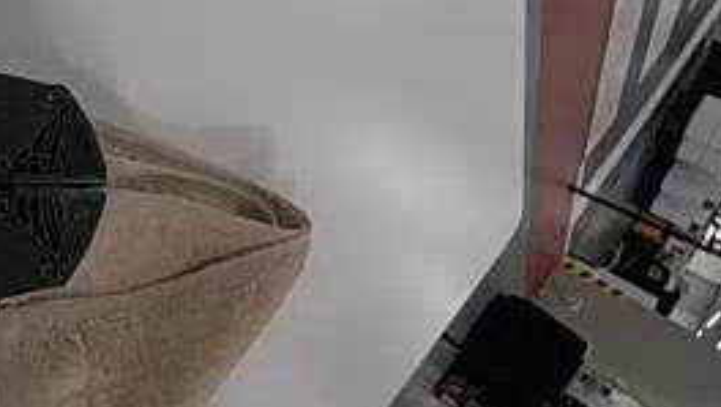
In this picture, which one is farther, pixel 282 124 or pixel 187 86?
pixel 282 124

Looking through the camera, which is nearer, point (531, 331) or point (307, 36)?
point (307, 36)

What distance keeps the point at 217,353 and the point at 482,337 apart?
408.4 cm

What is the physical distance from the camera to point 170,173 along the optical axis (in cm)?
25.9

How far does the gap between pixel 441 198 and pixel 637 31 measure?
410.0 centimetres

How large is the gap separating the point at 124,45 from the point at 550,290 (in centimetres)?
598.1

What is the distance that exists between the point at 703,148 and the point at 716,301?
1714 mm

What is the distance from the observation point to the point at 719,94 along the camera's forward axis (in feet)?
22.76

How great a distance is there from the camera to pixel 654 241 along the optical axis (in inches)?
286.20

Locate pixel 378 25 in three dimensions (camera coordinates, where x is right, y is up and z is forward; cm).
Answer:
(1.0, 10.5, 34.8)

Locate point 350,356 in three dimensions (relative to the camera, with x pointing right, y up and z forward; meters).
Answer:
(-0.011, -0.150, 0.586)

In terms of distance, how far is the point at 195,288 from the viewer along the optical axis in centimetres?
27.8

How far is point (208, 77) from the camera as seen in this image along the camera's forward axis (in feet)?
0.86

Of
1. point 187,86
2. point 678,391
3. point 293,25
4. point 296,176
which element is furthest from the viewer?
point 678,391

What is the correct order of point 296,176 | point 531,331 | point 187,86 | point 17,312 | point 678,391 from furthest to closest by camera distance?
point 678,391, point 531,331, point 296,176, point 187,86, point 17,312

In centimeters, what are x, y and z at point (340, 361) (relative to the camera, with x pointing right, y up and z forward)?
(-2.1, -15.1, 57.2)

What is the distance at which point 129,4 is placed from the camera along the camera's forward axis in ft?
0.69

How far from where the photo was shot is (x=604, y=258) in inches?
290.20

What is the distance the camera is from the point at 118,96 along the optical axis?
0.23 m

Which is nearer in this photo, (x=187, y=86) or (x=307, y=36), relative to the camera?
(x=187, y=86)

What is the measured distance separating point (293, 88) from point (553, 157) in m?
3.98

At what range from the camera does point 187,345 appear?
280 millimetres

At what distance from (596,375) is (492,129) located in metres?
5.42
